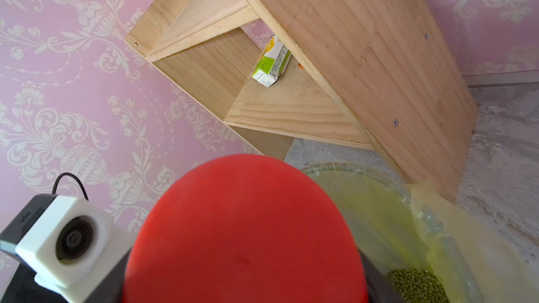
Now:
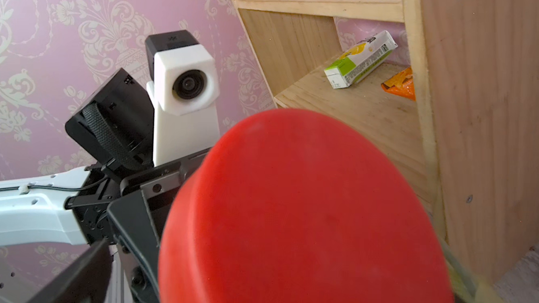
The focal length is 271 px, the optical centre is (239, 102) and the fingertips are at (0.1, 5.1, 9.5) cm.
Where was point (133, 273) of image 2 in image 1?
out of view
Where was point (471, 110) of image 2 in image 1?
[353, 55]
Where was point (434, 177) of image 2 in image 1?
[356, 121]
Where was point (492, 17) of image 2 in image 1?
out of view
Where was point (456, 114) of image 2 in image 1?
[341, 65]
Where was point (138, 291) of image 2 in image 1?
out of view
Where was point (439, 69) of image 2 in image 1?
[306, 39]
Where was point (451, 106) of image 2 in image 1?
[334, 61]
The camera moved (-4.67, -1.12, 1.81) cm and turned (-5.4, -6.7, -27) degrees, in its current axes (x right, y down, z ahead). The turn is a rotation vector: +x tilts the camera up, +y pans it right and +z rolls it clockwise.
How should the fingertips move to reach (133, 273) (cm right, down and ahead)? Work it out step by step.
Same point in image 1: out of view, so can't triangulate
Depth ≈ 15.9 cm
Right of the camera ≈ -6.2 cm
Down from the camera ≈ 9.4 cm
Offset = (right, down, depth) - fingertips = (-6.2, 9.4, 15.9) - (0.1, 5.1, 9.5) = (-6.3, 4.3, 6.4) cm
Would the fingertips close on that exact spot? no
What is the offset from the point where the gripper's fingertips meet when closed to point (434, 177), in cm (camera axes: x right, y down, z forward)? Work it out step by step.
Same point in image 1: (356, 121)
Lens distortion: small
With the camera's turn undone = (356, 121) rotated by (5.4, 6.7, 27) degrees = (376, 158)
Shift in x = 376 - 434 = -58 px
Pixels from centre = 376 - 239 = 137 px
Depth = (focal length · move right - pixels from centre · move ahead) / shift = (271 · (-4.67) - 137 · 1.81) / (-58) = (-1265.57 - 247.97) / (-58) = -1513.54 / (-58) = 26.1 cm
Right of the camera ≈ 18.7 cm
Down from the camera ≈ 6.8 cm
Offset = (right, down, depth) - fingertips = (18.7, 6.8, 26.1) - (0.1, 5.1, 9.5) = (18.6, 1.7, 16.6) cm
Would the fingertips close on that exact spot? no
